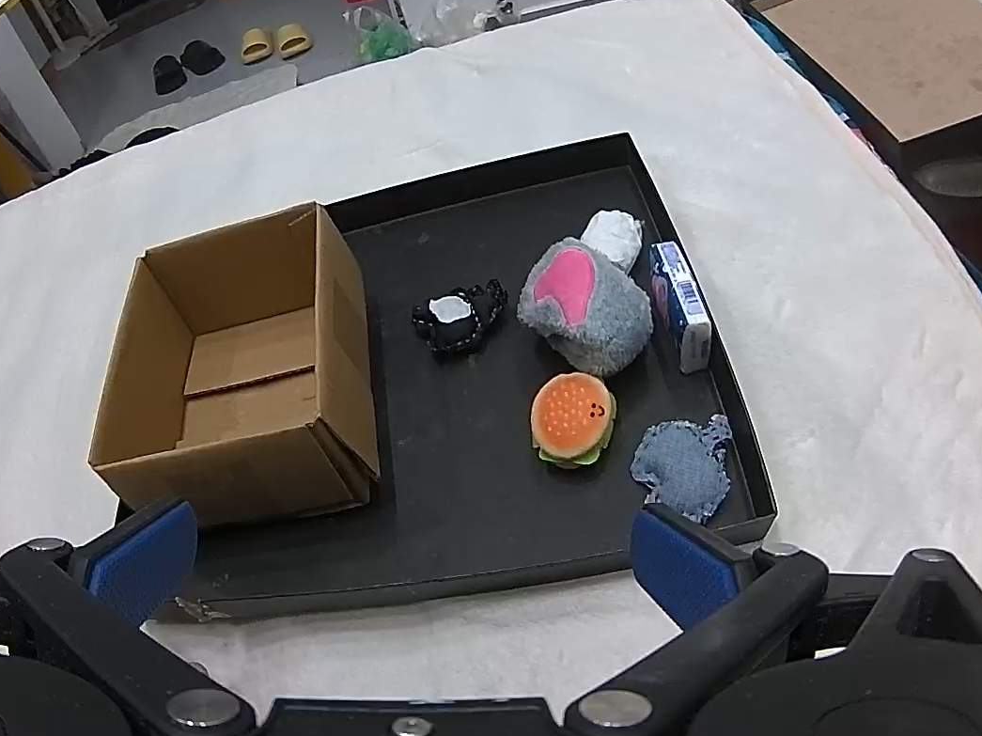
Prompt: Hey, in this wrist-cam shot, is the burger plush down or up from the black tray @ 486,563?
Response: Up.

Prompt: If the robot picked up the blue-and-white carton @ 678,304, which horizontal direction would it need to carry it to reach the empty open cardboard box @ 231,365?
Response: Left.

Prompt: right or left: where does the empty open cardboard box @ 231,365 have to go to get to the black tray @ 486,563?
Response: Right.

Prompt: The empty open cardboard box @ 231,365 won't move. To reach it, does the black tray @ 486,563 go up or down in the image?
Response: Up.

